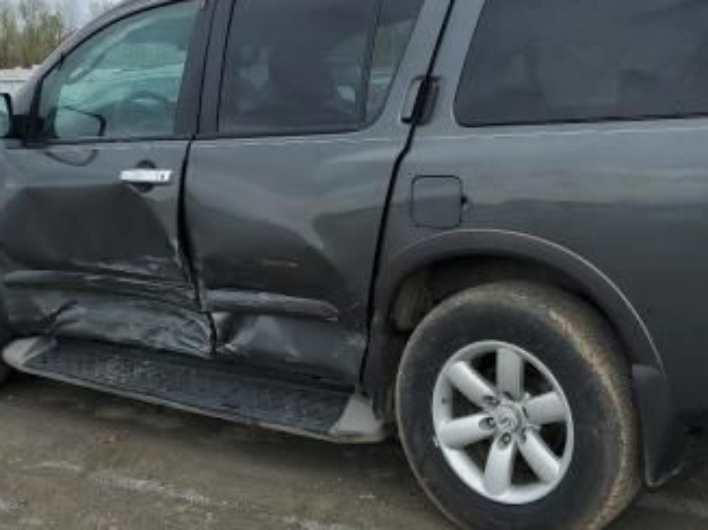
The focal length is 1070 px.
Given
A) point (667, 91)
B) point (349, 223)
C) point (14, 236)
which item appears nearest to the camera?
point (667, 91)

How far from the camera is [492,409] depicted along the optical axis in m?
3.26

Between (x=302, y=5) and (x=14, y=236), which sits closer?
(x=302, y=5)

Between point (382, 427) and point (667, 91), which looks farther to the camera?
point (382, 427)

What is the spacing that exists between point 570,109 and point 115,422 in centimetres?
264

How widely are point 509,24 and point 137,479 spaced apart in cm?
217

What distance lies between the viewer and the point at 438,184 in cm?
327

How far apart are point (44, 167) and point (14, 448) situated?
3.76 ft

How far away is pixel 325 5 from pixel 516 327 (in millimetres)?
1390

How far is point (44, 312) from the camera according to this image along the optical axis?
4.66m

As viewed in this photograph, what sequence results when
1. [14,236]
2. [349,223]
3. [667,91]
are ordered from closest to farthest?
[667,91] → [349,223] → [14,236]

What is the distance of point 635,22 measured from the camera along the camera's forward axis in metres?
3.00

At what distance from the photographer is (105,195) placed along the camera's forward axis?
423 cm

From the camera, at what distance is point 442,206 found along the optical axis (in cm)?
326

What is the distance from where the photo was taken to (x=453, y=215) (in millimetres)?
3231

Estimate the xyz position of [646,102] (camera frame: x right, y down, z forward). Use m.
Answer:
(0.82, -0.46, 2.94)

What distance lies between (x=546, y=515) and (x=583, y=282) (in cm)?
72

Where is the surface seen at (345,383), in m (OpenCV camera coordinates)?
(-0.03, 0.41, 3.70)

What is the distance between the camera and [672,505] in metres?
3.63

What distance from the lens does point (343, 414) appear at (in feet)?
12.0

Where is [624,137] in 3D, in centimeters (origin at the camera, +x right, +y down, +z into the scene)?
(75, -36, 293)

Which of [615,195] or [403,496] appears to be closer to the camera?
[615,195]

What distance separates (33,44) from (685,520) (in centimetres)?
7184
